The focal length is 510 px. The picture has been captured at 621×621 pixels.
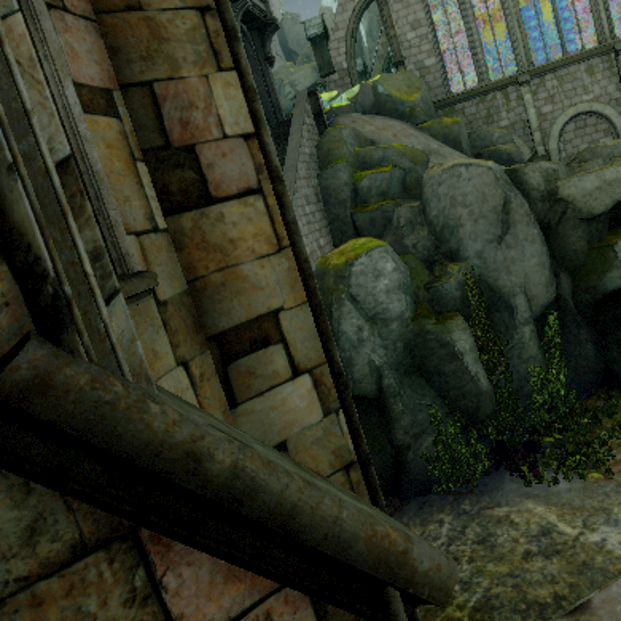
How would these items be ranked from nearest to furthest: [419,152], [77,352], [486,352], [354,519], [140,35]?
[77,352], [354,519], [140,35], [486,352], [419,152]

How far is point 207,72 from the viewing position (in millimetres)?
3614

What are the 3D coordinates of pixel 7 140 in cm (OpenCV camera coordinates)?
(-87, -50, 152)

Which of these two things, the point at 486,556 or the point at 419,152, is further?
the point at 419,152

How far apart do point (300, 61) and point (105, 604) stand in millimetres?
58619

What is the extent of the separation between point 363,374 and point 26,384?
484 inches

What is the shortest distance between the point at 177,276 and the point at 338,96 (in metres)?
27.0

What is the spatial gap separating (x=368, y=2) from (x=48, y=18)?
2980 centimetres

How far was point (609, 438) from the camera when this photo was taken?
13.5m

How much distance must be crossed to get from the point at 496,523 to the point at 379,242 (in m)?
7.56

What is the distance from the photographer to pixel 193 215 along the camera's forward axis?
142 inches

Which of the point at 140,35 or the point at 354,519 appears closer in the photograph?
the point at 354,519

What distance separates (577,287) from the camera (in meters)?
14.9

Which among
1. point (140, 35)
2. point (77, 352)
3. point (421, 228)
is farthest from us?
point (421, 228)

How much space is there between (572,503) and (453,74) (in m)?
64.8

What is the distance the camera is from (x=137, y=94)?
342 centimetres

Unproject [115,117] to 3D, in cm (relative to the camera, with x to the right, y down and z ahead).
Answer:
(-124, -125, 327)

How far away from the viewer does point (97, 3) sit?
3.29 metres

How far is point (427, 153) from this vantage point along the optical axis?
70.5 feet

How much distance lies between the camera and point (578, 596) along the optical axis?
928 cm

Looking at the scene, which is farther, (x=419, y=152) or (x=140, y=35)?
(x=419, y=152)

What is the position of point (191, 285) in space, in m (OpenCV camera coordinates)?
(-0.81, -0.19, 3.64)

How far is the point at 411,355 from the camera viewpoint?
13.9 metres
